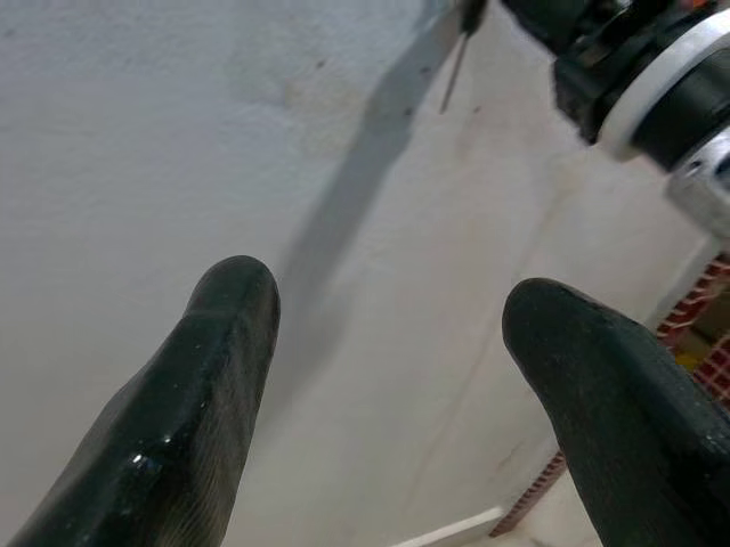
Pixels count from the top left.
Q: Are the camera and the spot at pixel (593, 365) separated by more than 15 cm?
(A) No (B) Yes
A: A
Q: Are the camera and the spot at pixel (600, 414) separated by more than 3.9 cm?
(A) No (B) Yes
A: B
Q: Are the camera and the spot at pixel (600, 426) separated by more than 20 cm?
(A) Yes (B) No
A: B
